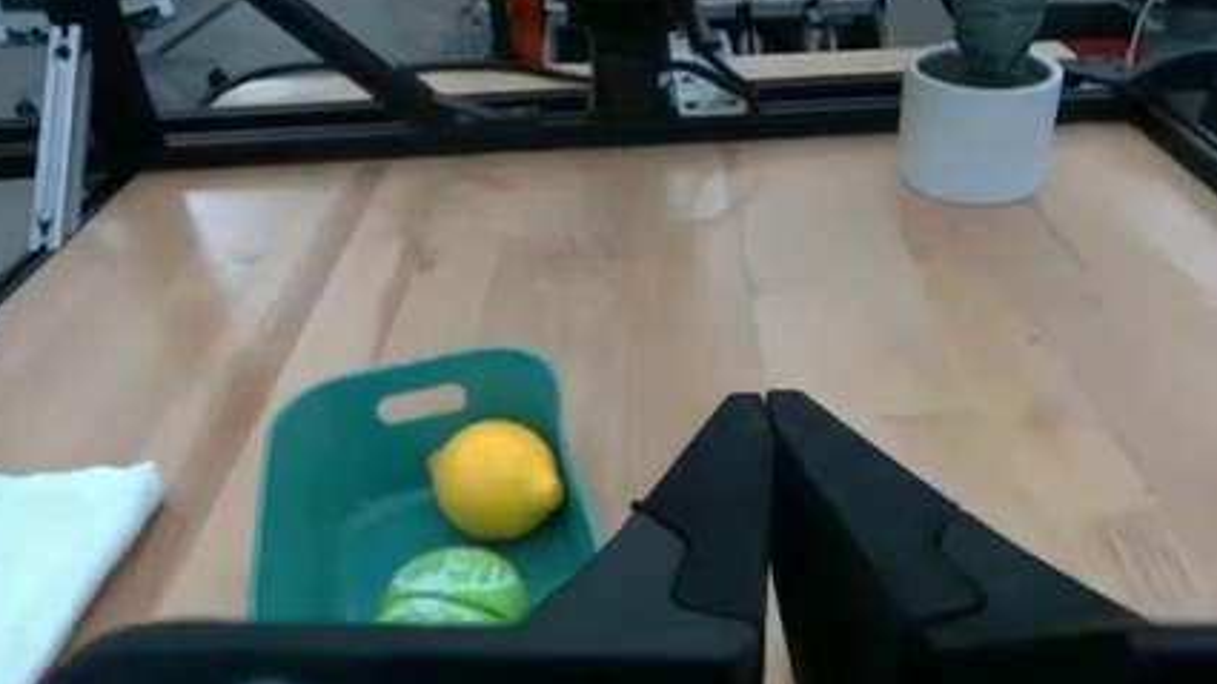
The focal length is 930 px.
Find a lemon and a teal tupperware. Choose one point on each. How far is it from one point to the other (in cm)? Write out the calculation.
Lemon: at (491, 467), depth ~ 33.2 cm
Teal tupperware: at (353, 519), depth ~ 35.7 cm
Gap across the image ~ 6.4 cm
Depth gap = 35.7 - 33.2 = 2.5 cm
Total distance = sqrt(gap across the image**2 + depth gap**2) = sqrt(6.4**2 + 2.5**2) = 6.9 cm
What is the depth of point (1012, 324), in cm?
46.0
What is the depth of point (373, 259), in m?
0.540
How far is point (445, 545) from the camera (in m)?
0.349
